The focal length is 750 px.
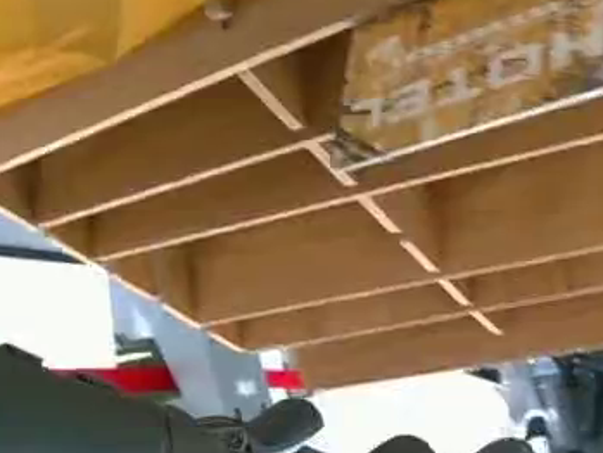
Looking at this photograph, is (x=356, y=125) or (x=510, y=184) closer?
(x=356, y=125)

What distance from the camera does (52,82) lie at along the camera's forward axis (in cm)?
21.1

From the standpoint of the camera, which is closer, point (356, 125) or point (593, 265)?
point (356, 125)

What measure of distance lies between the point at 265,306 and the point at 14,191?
9.2cm

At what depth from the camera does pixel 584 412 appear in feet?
6.42

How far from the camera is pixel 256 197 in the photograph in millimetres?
232

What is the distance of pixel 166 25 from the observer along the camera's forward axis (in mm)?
183

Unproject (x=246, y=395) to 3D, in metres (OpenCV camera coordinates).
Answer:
(-0.108, 0.345, 1.544)

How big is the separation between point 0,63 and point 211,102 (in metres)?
0.06

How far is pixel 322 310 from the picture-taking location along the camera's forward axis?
29.3 centimetres

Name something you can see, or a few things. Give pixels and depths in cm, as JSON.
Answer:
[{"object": "worn yellowish card", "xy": [488, 47], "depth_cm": 12.6}, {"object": "organizer", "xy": [436, 210], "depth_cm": 24.4}]

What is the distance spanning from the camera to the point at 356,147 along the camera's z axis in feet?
0.43

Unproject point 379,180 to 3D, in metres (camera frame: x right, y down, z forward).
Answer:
(0.022, -0.012, 0.203)

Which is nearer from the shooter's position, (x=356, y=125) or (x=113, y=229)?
(x=356, y=125)

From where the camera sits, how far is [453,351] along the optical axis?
287mm

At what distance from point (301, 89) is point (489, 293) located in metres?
0.11

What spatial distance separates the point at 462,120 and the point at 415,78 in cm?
1.7

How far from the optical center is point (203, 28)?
17.8cm
